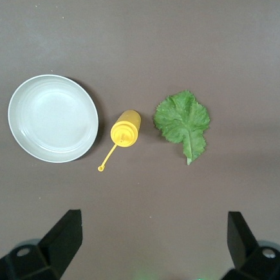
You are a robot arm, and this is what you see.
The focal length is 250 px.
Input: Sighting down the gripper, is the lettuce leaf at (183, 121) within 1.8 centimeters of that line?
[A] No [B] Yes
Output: A
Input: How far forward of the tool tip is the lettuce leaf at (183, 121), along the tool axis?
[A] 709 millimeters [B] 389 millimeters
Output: B
